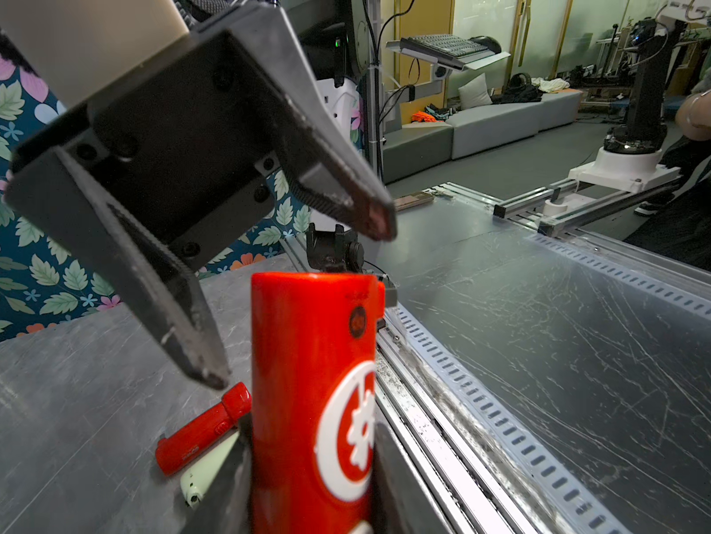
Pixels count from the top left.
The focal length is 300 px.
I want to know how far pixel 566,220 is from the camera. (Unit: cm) ~66.0 centimeters
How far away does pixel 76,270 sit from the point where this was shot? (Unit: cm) ~56.9 centimeters
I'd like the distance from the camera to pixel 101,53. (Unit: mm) ~88 millimeters
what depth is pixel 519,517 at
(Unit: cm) ~29.0 centimeters
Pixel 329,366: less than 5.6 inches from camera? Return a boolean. True
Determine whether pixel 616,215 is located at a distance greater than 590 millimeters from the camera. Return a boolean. True
